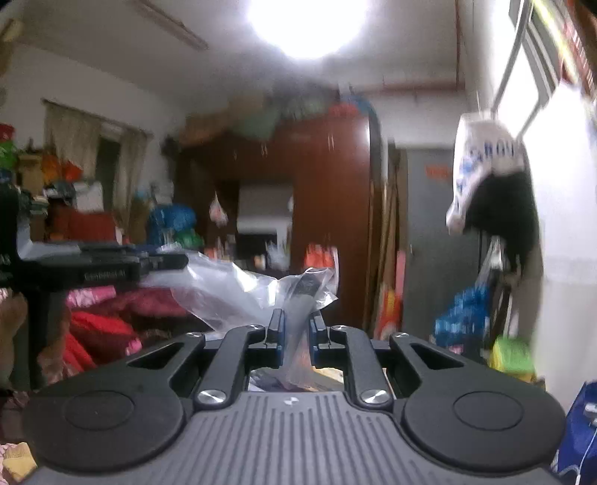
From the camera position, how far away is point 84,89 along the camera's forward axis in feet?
7.913

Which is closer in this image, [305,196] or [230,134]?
[305,196]

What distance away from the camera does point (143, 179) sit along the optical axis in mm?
3513

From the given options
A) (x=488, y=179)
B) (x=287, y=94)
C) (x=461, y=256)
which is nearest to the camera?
(x=488, y=179)

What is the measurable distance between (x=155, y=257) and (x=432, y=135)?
3.108 metres

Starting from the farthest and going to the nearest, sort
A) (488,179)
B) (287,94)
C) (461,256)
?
(287,94), (461,256), (488,179)

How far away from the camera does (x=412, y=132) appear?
2.686m

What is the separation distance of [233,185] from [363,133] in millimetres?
1794

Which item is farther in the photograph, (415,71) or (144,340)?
(415,71)

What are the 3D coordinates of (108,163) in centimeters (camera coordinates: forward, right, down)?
(302.1, -254.6, -118.7)

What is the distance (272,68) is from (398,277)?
2845 mm

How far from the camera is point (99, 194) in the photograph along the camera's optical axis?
2.565 metres

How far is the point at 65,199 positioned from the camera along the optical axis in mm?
2152

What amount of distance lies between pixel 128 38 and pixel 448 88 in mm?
3723

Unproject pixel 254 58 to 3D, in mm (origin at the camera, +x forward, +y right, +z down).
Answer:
(2714, -503, -2290)

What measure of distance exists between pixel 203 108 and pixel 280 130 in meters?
1.970

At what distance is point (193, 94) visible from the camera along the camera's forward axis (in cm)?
350.2

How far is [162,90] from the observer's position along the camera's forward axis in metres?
3.321

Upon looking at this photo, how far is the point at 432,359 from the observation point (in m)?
0.079

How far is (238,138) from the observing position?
10.050 feet

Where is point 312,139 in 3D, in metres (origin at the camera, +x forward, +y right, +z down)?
(2.644, 0.163, -1.121)

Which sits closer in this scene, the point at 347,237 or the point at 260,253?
the point at 347,237

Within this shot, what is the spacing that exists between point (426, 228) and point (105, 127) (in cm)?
414.9
